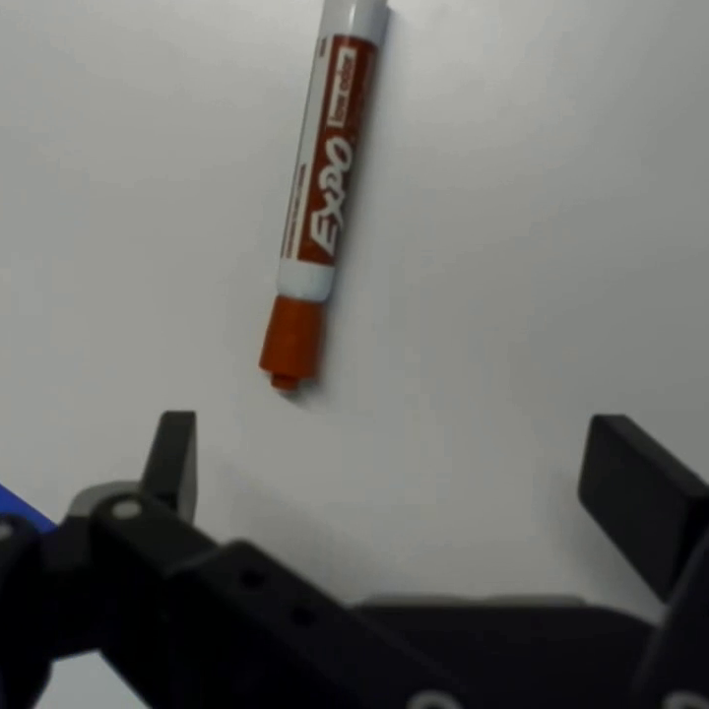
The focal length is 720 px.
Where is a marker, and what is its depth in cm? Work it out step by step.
Location: (332, 141)
Opposite edges: (292, 188), (345, 197)
Apparent size = √((345 − 292)² + (197 − 188)²) = 54 px
Physical size ≈ 1.6 cm
Distance from the camera = focal length × physical size ÷ apparent size = 720 × 1.6 ÷ 54 = 21.3 cm
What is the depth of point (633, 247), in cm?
20.4
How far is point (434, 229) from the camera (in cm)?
21.6
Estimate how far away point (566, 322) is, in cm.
21.0
